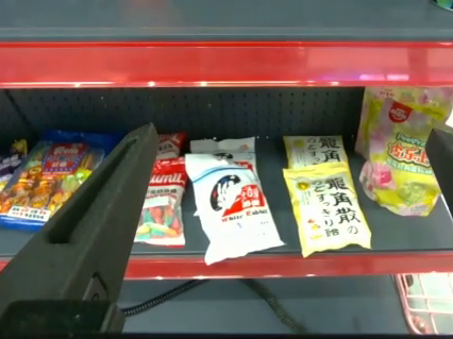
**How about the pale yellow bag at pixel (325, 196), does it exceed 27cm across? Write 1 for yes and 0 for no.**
0

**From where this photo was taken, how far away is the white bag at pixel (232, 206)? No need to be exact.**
58cm

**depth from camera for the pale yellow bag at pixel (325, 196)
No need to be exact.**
63cm

